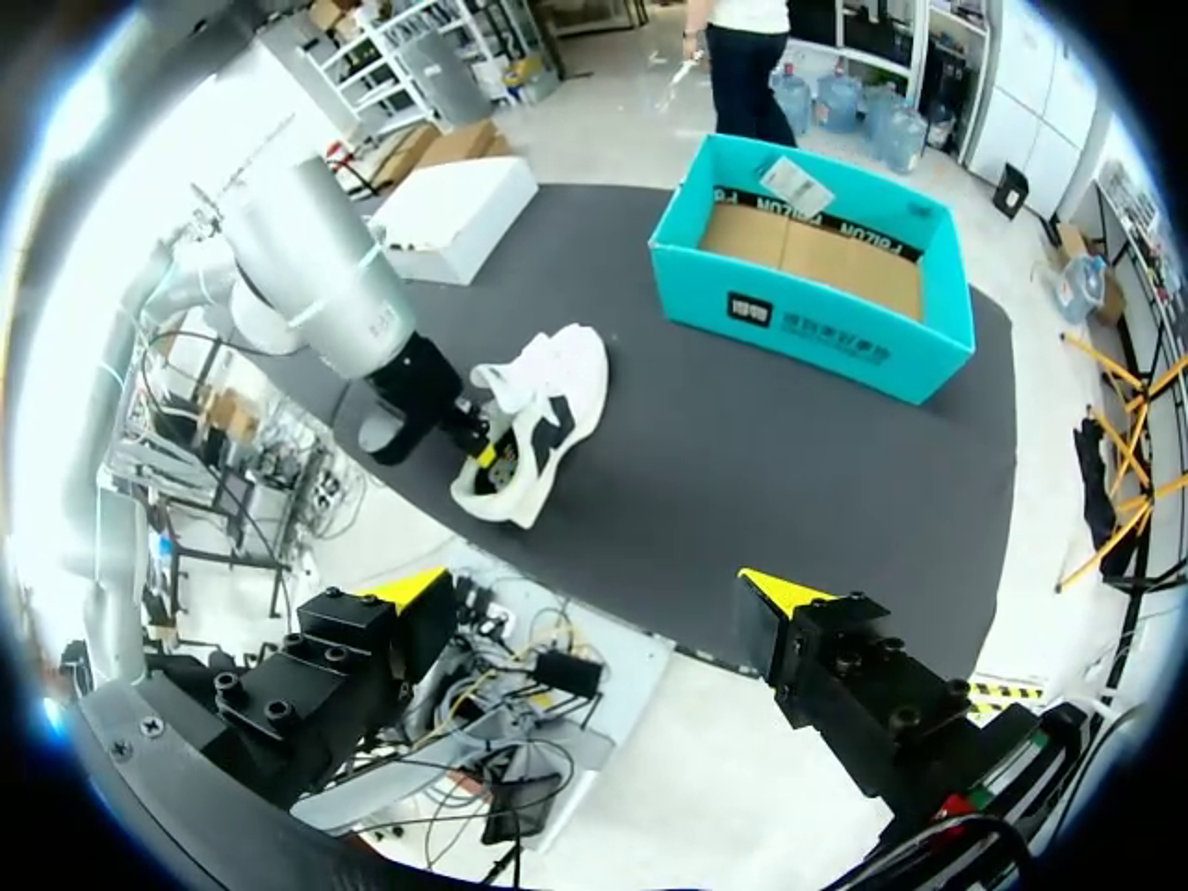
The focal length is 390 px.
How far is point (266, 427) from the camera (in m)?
1.815
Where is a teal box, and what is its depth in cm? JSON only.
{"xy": [776, 310], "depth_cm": 41.4}
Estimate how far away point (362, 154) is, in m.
3.480
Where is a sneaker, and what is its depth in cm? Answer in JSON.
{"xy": [550, 394], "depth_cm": 47.5}
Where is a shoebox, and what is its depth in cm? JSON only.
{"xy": [451, 212], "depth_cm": 64.4}
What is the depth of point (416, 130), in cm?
211.0
